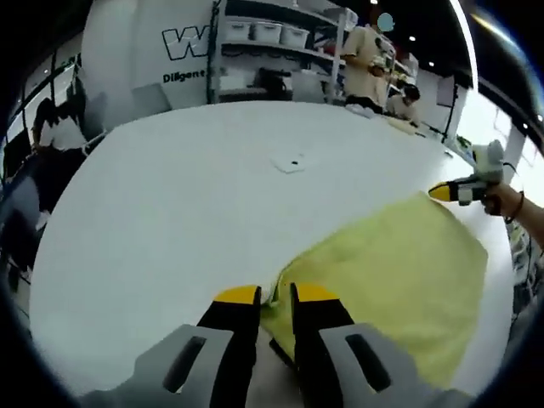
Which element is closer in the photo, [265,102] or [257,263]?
[257,263]

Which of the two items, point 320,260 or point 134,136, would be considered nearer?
point 320,260

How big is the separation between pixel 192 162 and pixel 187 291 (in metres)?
0.21

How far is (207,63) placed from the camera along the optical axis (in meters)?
1.58

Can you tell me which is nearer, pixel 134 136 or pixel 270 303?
pixel 270 303

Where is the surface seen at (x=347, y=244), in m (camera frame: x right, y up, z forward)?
(0.068, -0.039, 0.162)

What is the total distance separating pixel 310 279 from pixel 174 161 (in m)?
0.27

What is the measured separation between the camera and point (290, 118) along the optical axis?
20.19 inches

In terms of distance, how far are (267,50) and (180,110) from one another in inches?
82.23

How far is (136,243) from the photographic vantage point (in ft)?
0.46

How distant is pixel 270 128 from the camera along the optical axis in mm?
416

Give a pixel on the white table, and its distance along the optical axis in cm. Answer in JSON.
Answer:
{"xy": [170, 195], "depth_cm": 20.0}

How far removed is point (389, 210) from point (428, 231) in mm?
74

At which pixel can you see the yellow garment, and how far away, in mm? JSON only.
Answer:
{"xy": [391, 272], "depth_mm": 142}

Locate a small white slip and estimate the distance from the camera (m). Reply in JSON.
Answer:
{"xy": [293, 161], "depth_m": 0.292}

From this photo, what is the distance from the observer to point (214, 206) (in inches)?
7.69

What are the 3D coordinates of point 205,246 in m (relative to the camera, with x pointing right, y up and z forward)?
(-0.065, -0.039, 0.155)

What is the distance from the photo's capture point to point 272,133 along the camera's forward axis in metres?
0.39

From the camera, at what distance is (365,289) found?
12.9cm

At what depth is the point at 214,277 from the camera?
13.3 cm
